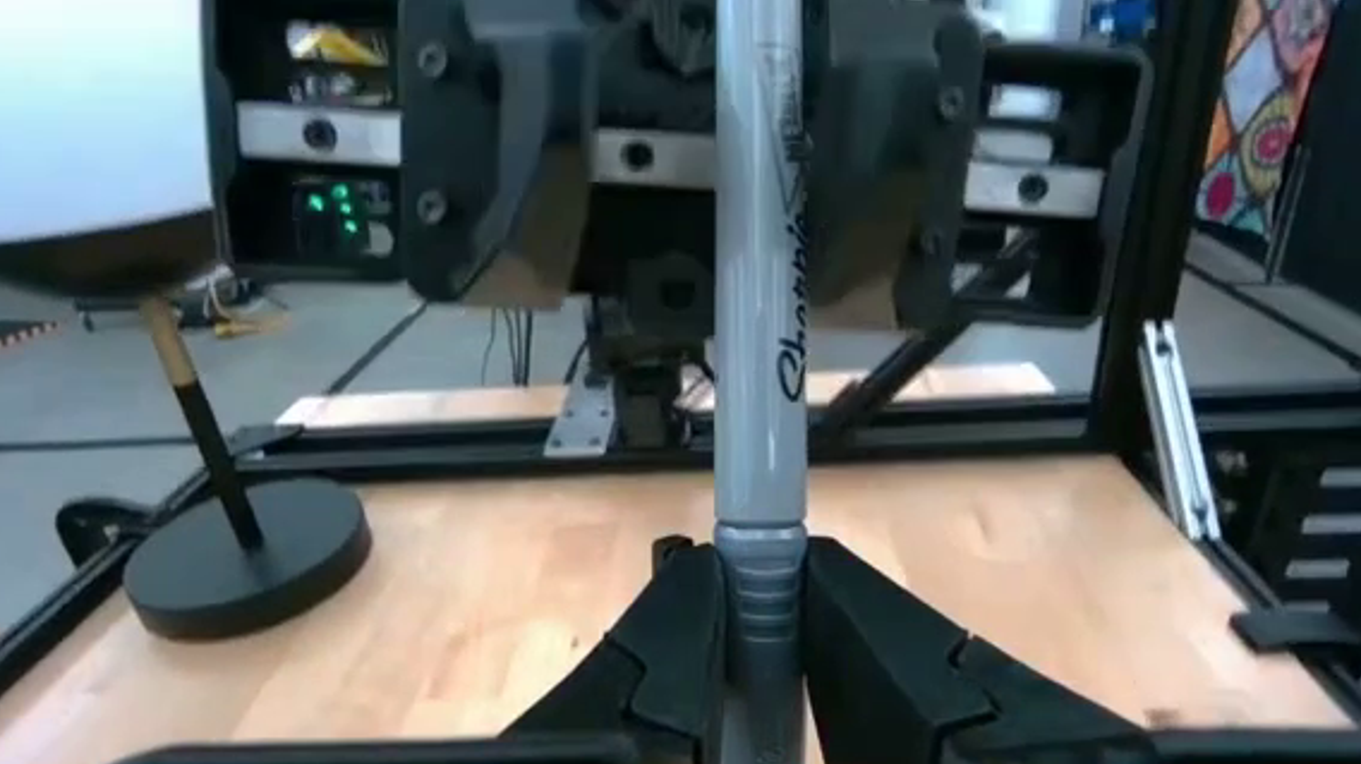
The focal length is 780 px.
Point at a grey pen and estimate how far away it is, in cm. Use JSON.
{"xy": [763, 276], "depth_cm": 9.7}
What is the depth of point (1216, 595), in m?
0.45
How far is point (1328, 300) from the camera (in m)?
3.08
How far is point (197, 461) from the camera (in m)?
2.68
